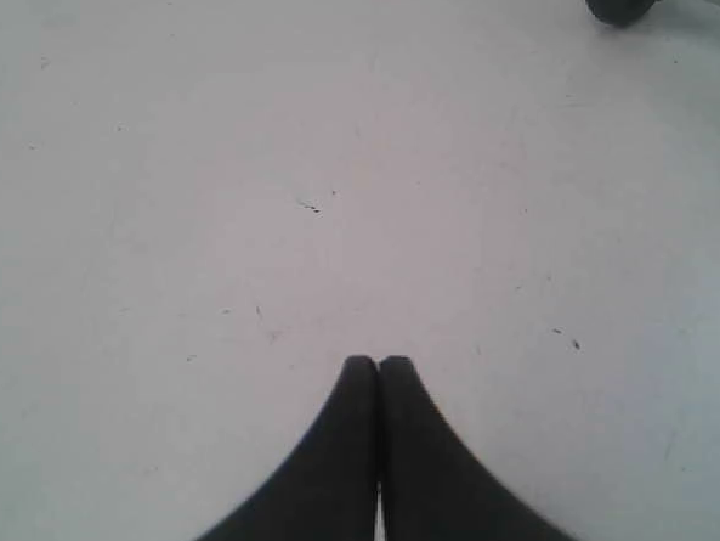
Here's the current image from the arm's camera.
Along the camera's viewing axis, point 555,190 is 31.1 cm out.
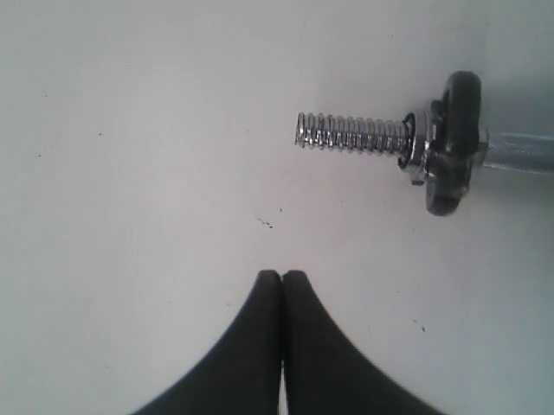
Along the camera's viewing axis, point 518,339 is 34.1 cm out.
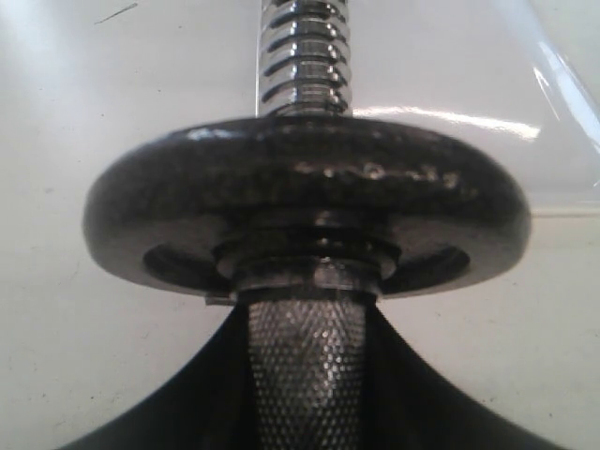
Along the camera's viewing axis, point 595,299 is 18.8 cm out.
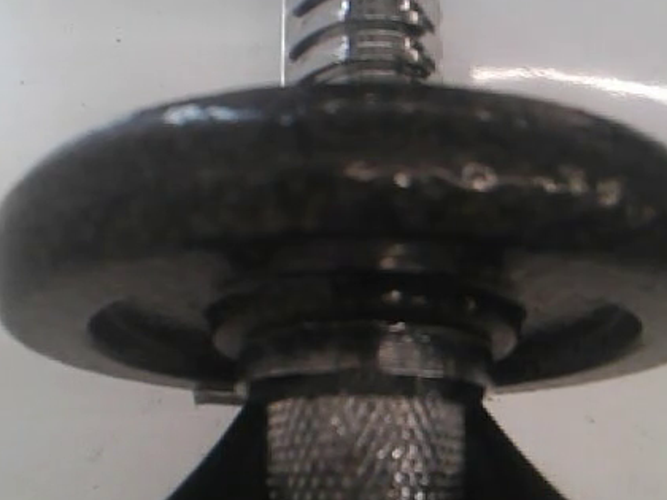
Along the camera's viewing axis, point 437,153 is 5.6 cm out.
